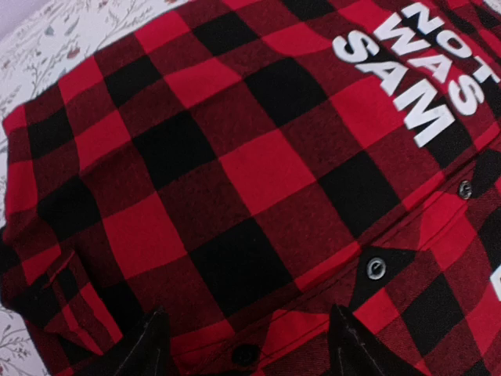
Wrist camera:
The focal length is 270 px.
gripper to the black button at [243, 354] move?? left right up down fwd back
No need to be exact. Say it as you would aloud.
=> left by zero centimetres; down by four centimetres; forward by one centimetre
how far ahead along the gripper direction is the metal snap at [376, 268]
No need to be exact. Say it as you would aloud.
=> three centimetres
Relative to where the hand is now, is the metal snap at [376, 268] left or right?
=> right
